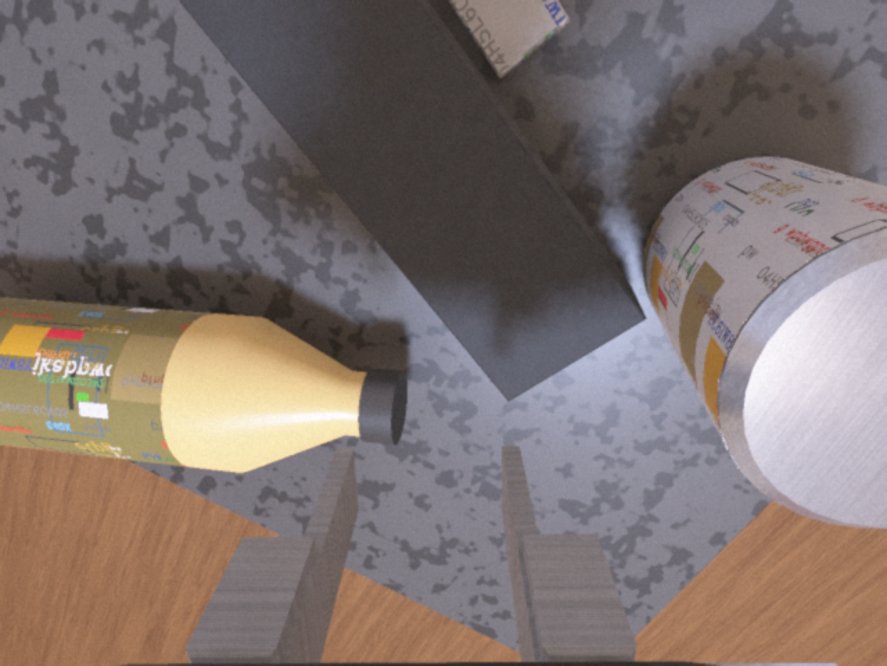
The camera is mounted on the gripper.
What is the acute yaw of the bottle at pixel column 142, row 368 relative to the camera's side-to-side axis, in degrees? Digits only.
1

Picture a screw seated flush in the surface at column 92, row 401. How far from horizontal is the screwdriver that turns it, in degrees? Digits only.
74

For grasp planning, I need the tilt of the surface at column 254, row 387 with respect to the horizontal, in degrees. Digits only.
43

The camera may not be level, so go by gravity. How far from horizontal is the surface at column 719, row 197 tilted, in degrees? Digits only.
90

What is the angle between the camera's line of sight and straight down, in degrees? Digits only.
25

